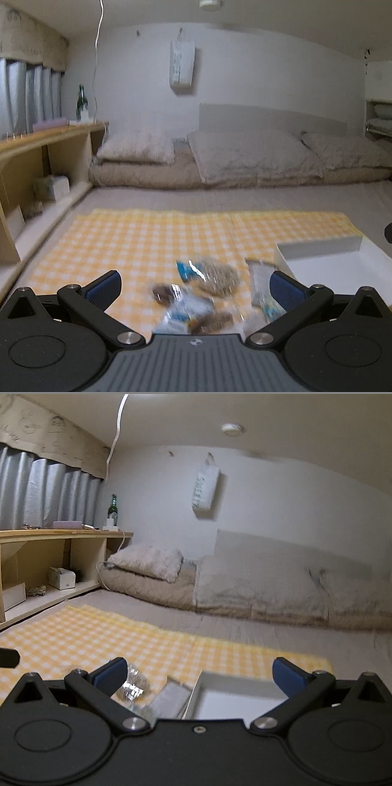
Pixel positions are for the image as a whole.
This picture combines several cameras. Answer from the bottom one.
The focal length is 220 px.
The camera's distance to the spot at pixel (100, 442) is greater than its distance to the grey packet at (171, 698) by 0.776 m.
The camera sees the spot at pixel (139, 599) at a depth of 1.093 m.
From the lens, the spot at pixel (171, 715) is about 0.381 m away.
Comparing the spot at pixel (146, 687) with the spot at pixel (93, 530), the object at greater depth is the spot at pixel (93, 530).
The estimated depth of the spot at pixel (328, 479) from the camera is 1.193 m.
The camera's distance to the spot at pixel (197, 586) comes out to 1.111 m.
The segment joining the spot at pixel (139, 599) and the grey packet at (171, 698) has a length of 0.727 m.
As the crow flies, the spot at pixel (93, 530) to the spot at pixel (171, 715) is 0.932 m.
